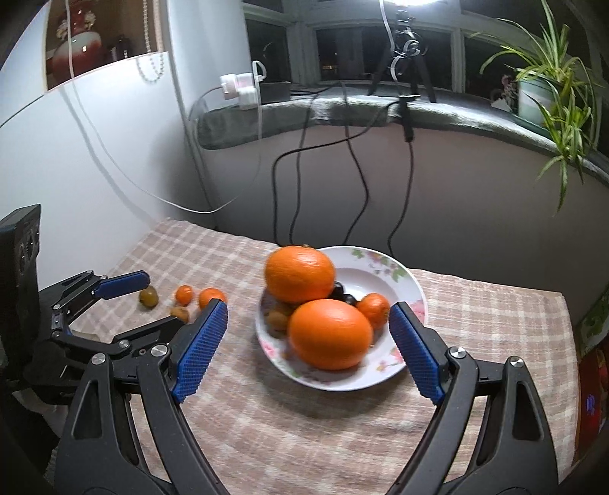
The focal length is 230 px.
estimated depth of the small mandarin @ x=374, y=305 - 21 centimetres
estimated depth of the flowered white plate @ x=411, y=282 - 24 centimetres
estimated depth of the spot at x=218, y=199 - 58 centimetres
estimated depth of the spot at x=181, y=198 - 52 centimetres
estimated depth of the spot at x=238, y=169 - 49 centimetres
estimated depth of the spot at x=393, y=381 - 19 centimetres
